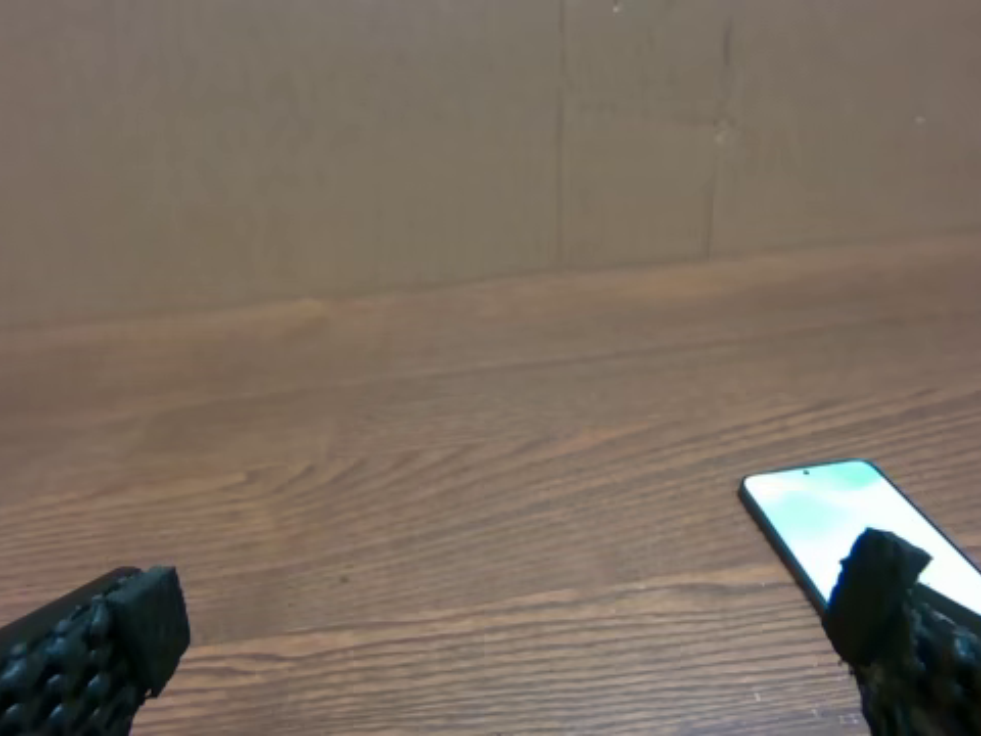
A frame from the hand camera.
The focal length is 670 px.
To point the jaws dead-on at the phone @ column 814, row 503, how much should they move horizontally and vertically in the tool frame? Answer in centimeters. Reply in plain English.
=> To center the phone @ column 814, row 503 on the tool axis, the gripper moves 16.7 centimeters right and 13.7 centimeters down.
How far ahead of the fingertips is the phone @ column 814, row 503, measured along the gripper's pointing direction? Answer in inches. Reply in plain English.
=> The gripper's remaining advance to be level with the phone @ column 814, row 503 is 7.9 inches.
